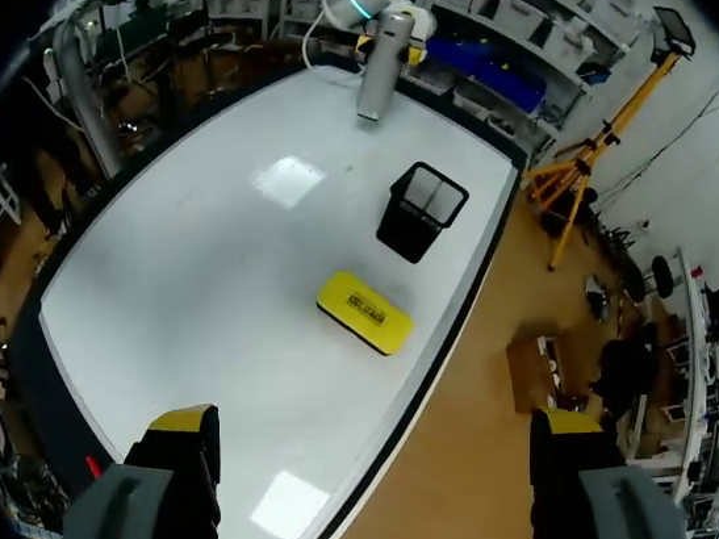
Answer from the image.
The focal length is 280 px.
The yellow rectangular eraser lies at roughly 31.1 cm from the camera.
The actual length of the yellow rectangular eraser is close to 11.1 cm.
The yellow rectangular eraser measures 5.1 cm across.
